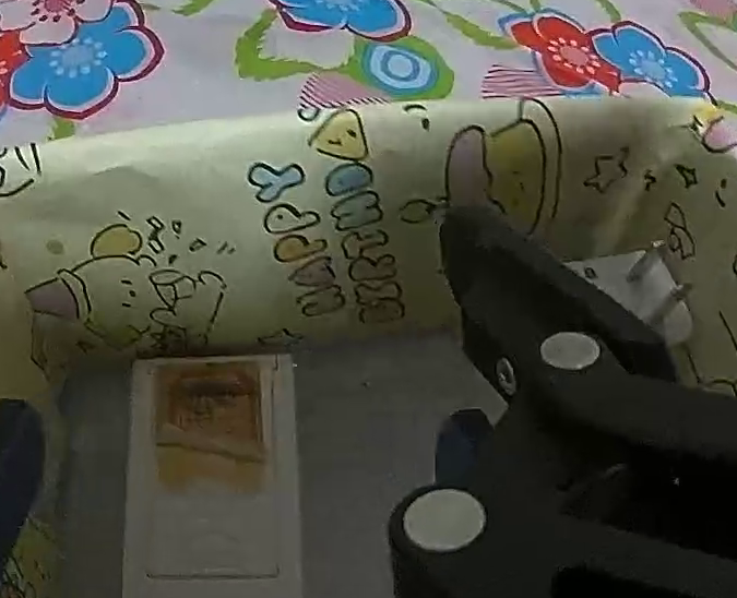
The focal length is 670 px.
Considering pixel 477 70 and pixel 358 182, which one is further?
pixel 477 70

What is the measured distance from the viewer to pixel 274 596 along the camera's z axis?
0.474 ft

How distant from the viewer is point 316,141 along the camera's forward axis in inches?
5.21

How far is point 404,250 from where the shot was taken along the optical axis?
165 millimetres

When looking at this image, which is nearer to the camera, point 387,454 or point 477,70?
point 387,454

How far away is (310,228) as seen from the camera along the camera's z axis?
0.488ft

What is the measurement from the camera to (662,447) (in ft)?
0.20

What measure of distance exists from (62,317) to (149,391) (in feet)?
0.10

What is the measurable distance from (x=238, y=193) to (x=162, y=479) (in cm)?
7.3

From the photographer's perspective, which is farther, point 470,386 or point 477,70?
point 477,70

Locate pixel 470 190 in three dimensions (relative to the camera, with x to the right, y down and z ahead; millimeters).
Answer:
(24, -25, 153)

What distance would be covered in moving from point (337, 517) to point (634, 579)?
13.8cm

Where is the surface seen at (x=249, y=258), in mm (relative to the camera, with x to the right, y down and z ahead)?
(-27, -9, 151)

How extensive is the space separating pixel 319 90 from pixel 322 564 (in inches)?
7.45

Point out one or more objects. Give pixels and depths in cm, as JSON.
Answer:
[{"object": "white plug adapter", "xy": [643, 292], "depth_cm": 16.1}, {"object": "long white remote control", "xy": [212, 576], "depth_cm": 14.4}, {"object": "yellow cartoon-print box", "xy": [337, 227], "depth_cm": 15.2}]

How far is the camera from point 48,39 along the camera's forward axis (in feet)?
0.90

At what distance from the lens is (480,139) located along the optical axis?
0.469ft

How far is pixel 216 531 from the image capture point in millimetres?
150
